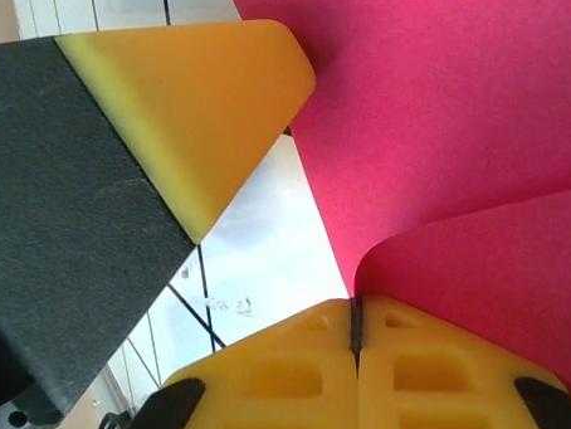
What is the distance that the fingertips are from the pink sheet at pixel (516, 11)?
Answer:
About 6.2 centimetres.
